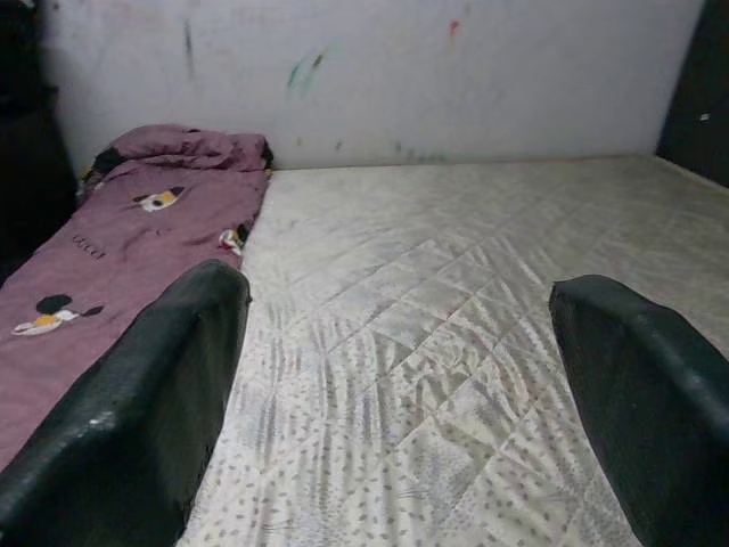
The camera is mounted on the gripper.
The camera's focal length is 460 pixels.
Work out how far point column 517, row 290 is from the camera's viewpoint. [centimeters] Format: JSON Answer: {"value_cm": 86.7}
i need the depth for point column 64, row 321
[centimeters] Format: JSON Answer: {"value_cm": 78.0}
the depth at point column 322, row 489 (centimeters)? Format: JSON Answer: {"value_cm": 53.2}
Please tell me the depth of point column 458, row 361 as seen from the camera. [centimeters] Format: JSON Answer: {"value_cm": 70.5}
